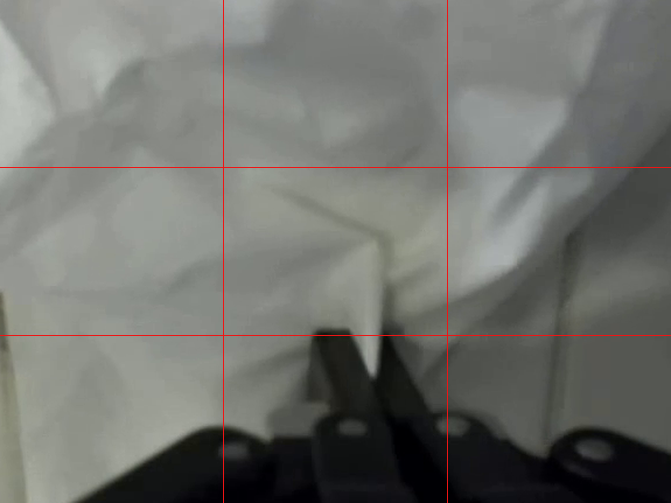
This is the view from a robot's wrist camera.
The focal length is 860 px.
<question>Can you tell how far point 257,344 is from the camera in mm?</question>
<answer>Around 167 millimeters.</answer>
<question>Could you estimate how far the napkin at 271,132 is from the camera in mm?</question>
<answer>The depth is 156 millimeters.</answer>
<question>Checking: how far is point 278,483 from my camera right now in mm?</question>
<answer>Depth: 121 millimeters.</answer>
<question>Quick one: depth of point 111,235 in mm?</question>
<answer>Somewhere near 157 millimeters.</answer>
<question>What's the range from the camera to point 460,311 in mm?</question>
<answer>166 millimeters or so.</answer>
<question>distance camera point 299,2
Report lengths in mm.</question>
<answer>Maybe 147 millimeters.</answer>
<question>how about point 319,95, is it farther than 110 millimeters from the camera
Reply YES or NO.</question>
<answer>YES</answer>
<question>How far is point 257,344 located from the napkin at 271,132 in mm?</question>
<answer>Approximately 41 millimeters.</answer>
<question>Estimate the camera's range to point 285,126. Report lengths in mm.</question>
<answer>The depth is 155 millimeters.</answer>
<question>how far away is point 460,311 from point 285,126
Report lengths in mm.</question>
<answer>roughly 48 millimeters</answer>
